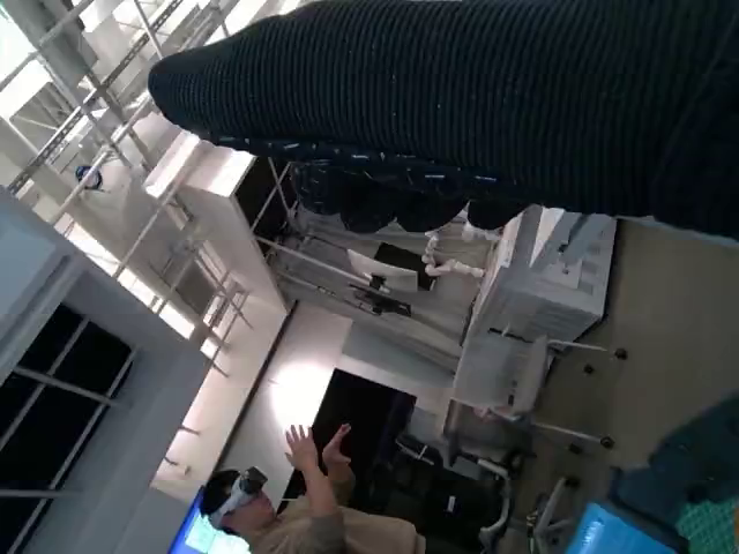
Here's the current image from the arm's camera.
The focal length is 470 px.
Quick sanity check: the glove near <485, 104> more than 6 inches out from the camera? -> No
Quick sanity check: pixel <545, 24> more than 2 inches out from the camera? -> Yes
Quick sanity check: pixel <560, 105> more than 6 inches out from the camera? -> No
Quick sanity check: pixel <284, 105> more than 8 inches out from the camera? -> No
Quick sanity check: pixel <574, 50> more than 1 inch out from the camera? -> Yes
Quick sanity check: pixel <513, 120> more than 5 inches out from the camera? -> No
